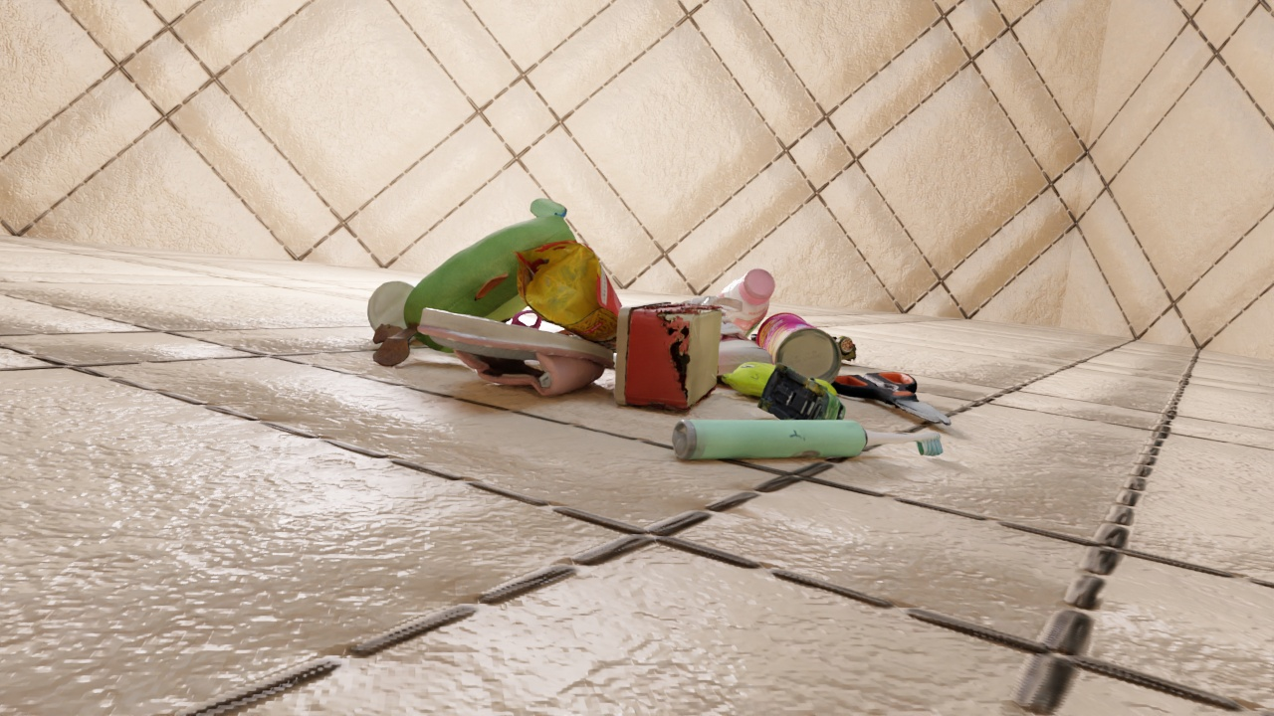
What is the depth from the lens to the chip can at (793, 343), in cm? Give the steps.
Edges: (759, 327), (840, 363)
Real span parallel to the image plane ≈ 10.3 cm
Apparent span = sqrt((840 - 759)^2 + (363 - 327)^2) = 89 px
Focal length ≈ 910 px
Distance = focal length * real span / apparent span = 910 * 10.3 / 89 = 105.3 cm
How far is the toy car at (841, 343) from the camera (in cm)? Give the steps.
Edges: (758, 334), (856, 354)
Real span parallel to the image plane ≈ 13.9 cm
Apparent span = sqrt((856 - 758)^2 + (354 - 334)^2) = 100 px
Distance = focal length * real span / apparent span = 910 * 13.9 / 100 = 126.5 cm
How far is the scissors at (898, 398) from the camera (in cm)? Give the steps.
Edges: (832, 383), (950, 420)
Real span parallel to the image plane ≈ 12.1 cm
Apparent span = sqrt((950 - 832)^2 + (420 - 383)^2) = 124 px
Distance = focal length * real span / apparent span = 910 * 12.1 / 124 = 88.8 cm
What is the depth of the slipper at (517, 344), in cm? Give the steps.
Edges: (418, 329), (612, 366)
Real span parallel to the image plane ≈ 17.2 cm
Apparent span = sqrt((612 - 418)^2 + (366 - 329)^2) = 197 px
Distance = focal length * real span / apparent span = 910 * 17.2 / 197 = 79.5 cm
